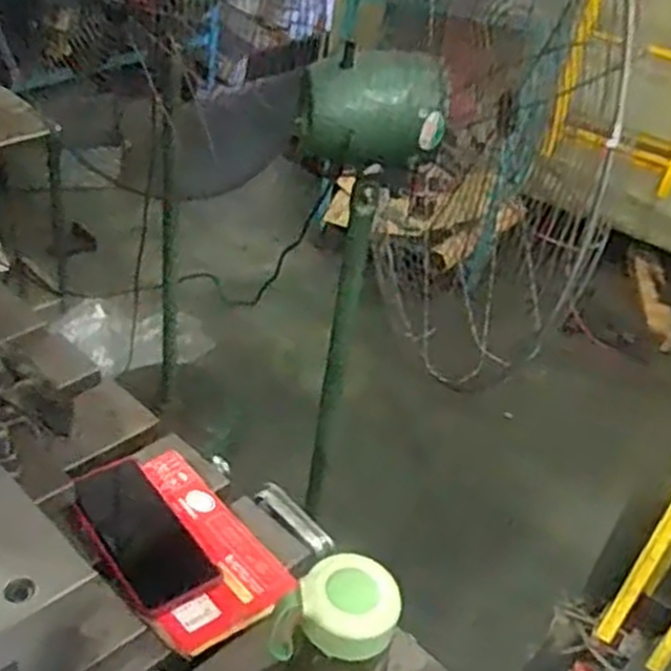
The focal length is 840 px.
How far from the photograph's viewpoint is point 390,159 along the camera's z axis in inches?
48.44

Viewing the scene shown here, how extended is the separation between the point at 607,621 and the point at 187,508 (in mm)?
357

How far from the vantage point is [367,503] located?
1953 mm

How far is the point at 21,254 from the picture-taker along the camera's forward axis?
2483mm

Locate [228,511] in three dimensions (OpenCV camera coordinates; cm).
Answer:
(-10.2, 16.4, 76.2)

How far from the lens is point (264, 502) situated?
2.560 ft

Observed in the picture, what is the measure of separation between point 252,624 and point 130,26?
1.333 meters

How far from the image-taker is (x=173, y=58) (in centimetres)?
171.9

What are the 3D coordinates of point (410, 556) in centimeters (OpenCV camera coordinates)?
(16.0, 51.1, 195.4)

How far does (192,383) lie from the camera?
7.925ft

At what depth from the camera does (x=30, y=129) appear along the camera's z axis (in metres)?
2.177

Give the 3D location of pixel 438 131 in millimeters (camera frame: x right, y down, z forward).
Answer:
(128, -270, 1178)

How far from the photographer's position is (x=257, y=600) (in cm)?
69.0

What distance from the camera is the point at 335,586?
0.564m
